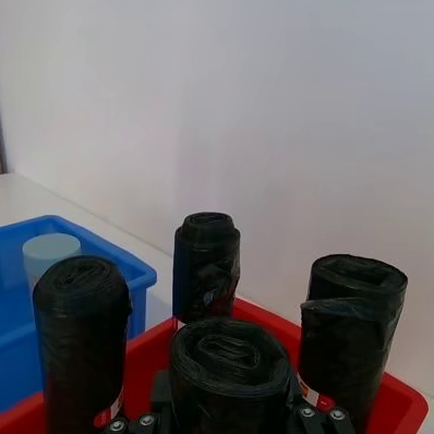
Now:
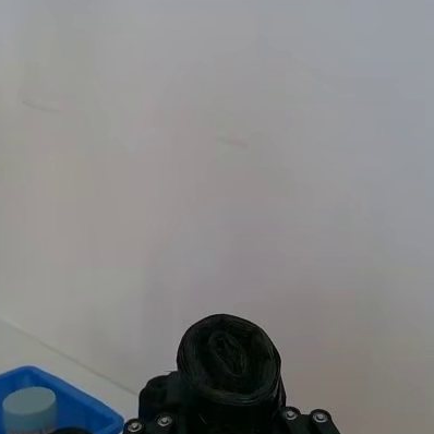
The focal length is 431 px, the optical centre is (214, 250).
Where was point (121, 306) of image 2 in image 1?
[154, 157]
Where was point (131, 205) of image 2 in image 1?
[167, 26]
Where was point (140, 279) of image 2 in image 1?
[176, 123]
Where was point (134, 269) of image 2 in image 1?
[170, 111]
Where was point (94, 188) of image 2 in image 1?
[122, 7]
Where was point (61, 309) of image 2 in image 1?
[88, 163]
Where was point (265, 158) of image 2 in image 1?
out of view
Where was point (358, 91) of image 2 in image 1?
out of view
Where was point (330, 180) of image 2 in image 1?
out of view
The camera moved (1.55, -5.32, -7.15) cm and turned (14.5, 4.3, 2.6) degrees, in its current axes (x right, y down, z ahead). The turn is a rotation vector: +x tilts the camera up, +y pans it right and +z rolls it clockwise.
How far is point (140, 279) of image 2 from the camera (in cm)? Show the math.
Match in image 1: (176, 123)
Lens distortion: small
Without the rotation = (176, 123) rotated by (-14.5, -4.3, -2.6) degrees = (142, 237)
Shift in y = 237 − 279 = -42 px
Pixels from centre = 237 − 250 = -13 px
Depth = (focal length × move down − pixels from centre × move ahead) / shift = (431 × (-5.32) − (-13) × (-7.15)) / (-42) = (-2292.92 − 92.95) / (-42) = -2385.87 / (-42) = 56.8 cm
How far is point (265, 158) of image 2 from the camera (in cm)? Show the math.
Match in image 1: out of view, so can't triangulate
Depth by eye ≈ 42.6 cm
